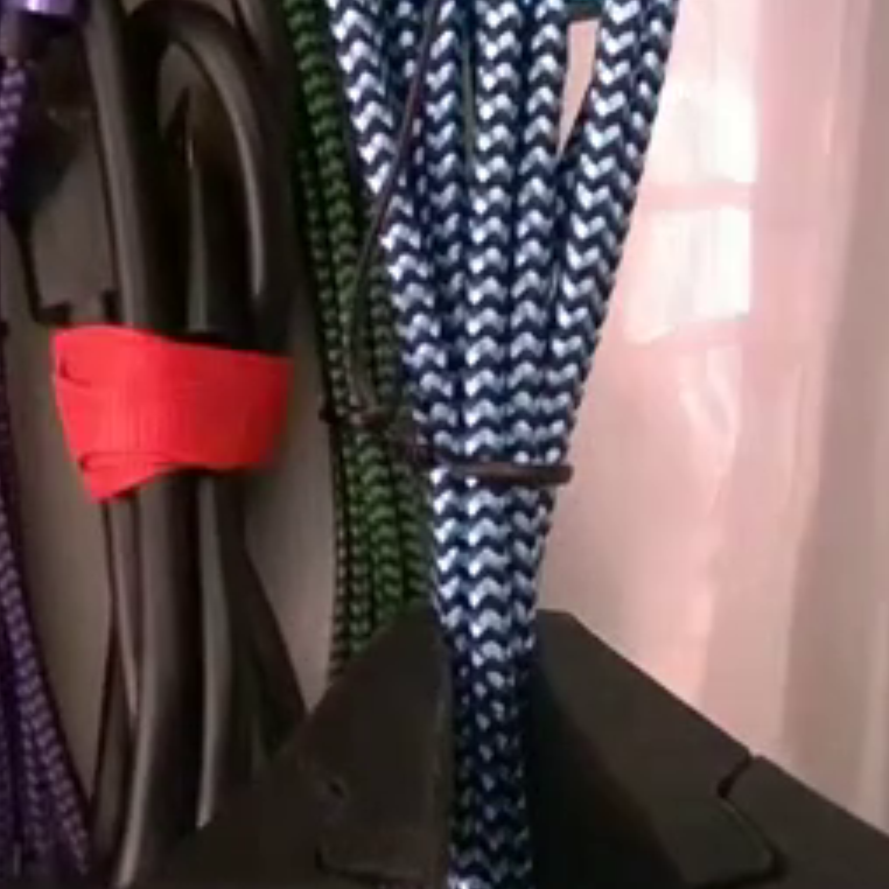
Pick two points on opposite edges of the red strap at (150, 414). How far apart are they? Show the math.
True size: about 2.6 cm
Edge pixels: (61, 414), (285, 414)
Apparent size = 285 - 61 = 224 px
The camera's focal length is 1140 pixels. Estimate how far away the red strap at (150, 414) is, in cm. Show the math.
Distance = focal length * true size / apparent size = 1140 * 2.6 / 224 = 13.2 cm
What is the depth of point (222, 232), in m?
0.128
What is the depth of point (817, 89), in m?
0.138
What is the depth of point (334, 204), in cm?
13.0
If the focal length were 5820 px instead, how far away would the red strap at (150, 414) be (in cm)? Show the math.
Distance = focal length * true size / apparent size = 5820 * 2.6 / 224 = 67.6 cm
